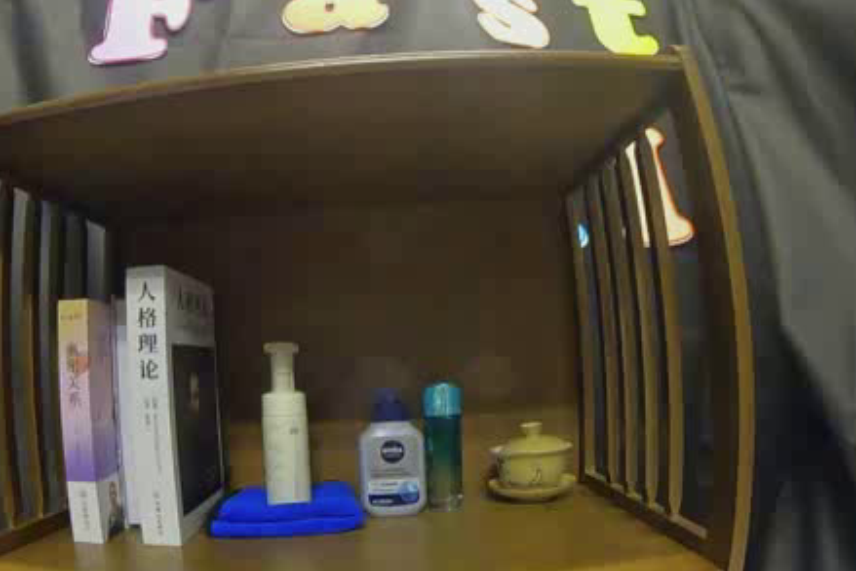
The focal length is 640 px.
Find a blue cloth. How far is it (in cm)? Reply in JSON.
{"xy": [250, 517], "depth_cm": 52.8}
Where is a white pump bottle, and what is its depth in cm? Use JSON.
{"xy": [285, 404], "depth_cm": 59.6}
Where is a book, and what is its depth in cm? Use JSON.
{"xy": [172, 345], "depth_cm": 52.3}
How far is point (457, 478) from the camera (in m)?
0.595
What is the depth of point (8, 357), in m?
0.488
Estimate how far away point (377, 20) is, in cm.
131.2
